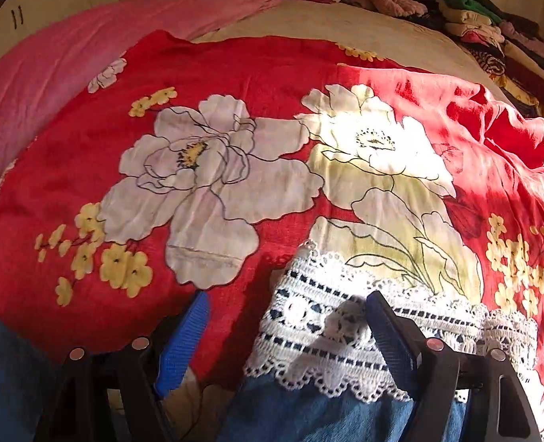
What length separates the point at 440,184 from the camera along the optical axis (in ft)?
0.548

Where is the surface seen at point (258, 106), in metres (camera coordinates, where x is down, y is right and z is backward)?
(-0.102, -0.013, -0.200)

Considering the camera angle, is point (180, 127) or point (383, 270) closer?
point (383, 270)

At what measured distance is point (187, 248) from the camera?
134 mm

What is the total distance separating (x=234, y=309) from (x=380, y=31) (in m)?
0.843

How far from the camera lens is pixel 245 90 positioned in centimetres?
20.5

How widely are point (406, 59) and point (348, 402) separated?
60.2 centimetres

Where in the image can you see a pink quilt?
(71, 62)

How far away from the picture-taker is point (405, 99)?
21.2 centimetres

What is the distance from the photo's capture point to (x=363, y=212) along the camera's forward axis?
147 mm

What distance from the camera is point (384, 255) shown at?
0.133 m

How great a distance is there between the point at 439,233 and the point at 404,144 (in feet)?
0.289

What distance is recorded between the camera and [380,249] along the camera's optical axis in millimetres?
135

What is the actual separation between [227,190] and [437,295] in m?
0.148

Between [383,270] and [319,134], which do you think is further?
[319,134]

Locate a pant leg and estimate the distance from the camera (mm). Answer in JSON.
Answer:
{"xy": [309, 426], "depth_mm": 76}

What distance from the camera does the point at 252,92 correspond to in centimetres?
20.5

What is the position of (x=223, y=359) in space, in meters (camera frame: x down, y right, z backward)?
(0.067, -0.025, -0.104)

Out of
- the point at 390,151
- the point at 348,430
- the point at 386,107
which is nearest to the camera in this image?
the point at 348,430

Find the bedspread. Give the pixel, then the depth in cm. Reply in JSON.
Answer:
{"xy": [251, 88], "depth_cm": 20.6}
